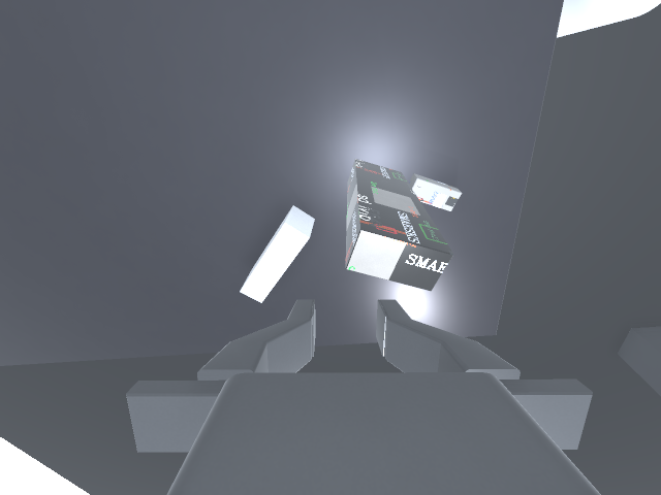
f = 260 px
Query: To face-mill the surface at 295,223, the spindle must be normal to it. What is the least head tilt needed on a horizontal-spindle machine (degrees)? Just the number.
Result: 1
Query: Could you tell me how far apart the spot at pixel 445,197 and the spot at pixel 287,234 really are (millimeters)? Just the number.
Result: 253
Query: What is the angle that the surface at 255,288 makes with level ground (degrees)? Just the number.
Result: 0
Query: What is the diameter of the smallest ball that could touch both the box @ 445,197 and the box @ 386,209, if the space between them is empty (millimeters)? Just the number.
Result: 18
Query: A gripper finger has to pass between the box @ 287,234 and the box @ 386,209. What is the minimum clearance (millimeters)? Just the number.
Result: 88
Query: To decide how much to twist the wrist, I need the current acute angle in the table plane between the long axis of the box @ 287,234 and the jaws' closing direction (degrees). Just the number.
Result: 57
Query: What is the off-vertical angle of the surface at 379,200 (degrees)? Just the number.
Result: 0
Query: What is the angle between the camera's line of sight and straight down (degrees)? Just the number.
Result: 31
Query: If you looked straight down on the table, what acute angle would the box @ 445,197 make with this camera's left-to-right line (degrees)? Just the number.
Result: 17
